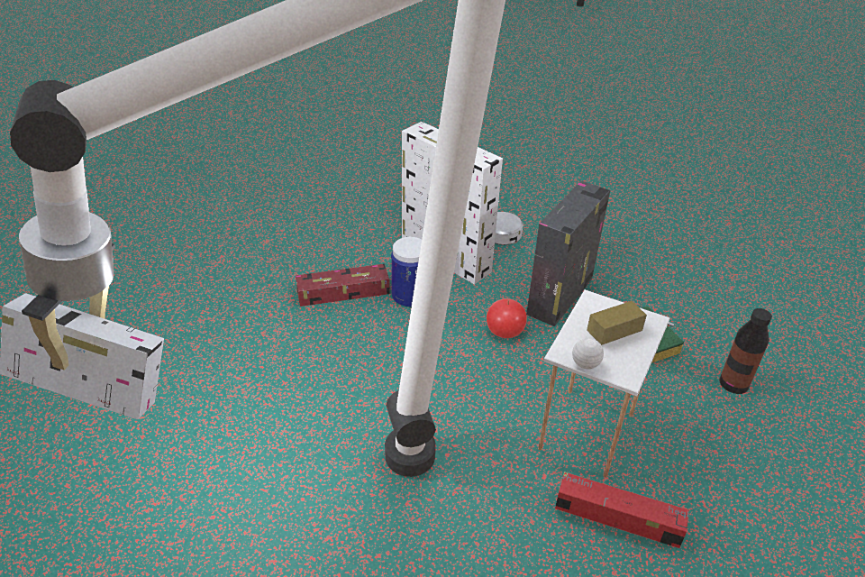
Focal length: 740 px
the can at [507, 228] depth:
160 cm
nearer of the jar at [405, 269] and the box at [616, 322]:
the box
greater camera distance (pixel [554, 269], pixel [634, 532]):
pixel [554, 269]
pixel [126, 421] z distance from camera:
121 cm
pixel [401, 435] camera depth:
108 cm
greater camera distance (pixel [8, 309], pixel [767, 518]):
pixel [767, 518]
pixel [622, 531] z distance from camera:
108 cm
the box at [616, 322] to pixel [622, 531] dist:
30 cm
